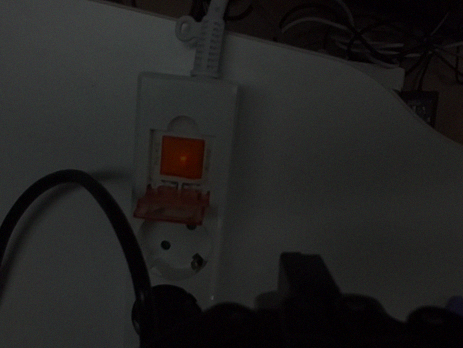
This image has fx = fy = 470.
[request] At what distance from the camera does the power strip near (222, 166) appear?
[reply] The power strip near (222, 166) lies at roughly 23.1 cm from the camera.
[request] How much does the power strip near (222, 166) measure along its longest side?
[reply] The longest measurement of the power strip near (222, 166) is around 10.6 cm.
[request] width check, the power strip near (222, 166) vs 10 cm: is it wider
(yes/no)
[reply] No.
